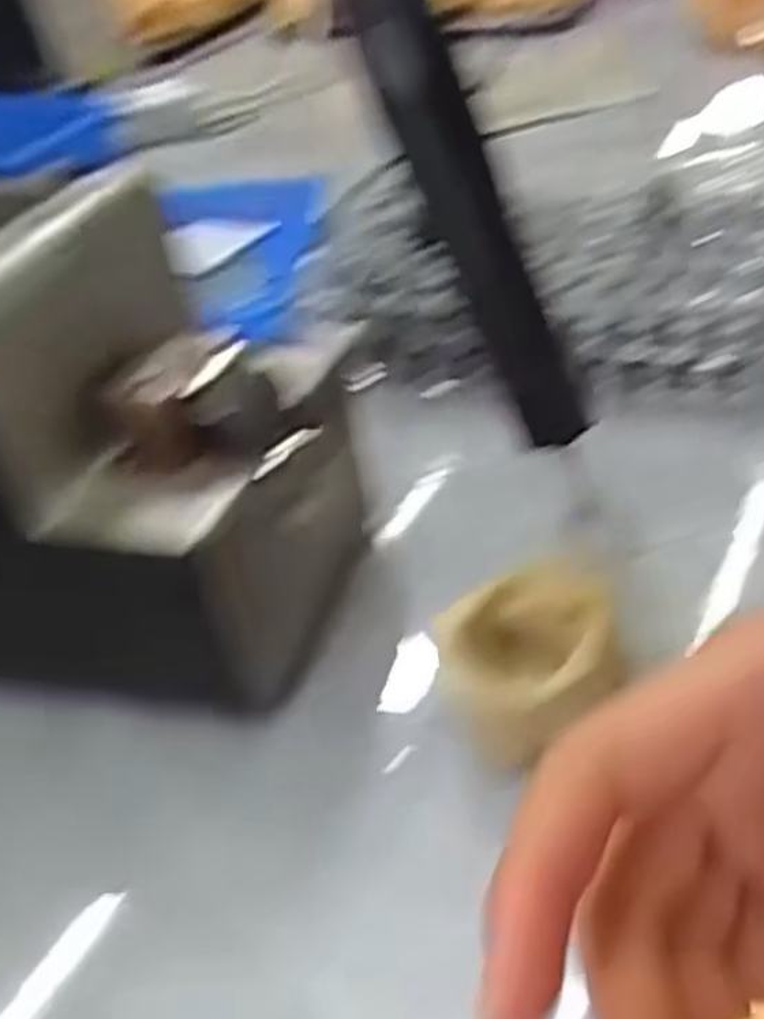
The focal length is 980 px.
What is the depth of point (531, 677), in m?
0.318
